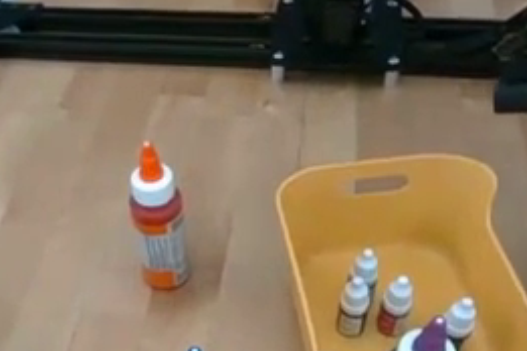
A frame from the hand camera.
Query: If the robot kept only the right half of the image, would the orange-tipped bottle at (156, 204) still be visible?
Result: no
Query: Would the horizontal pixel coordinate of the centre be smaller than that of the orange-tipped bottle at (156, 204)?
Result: no
